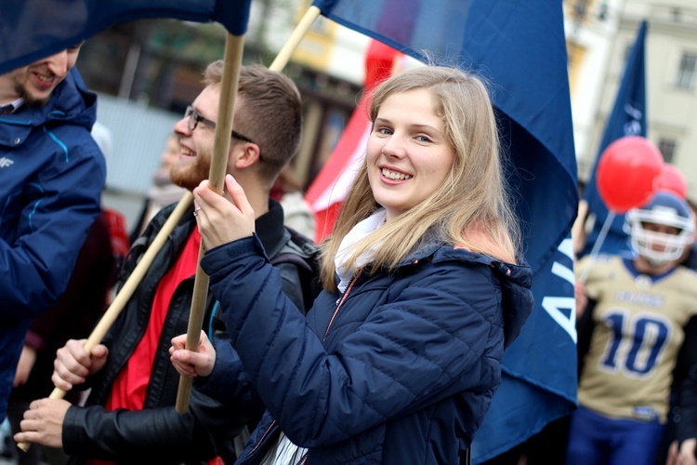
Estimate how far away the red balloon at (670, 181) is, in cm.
705.1
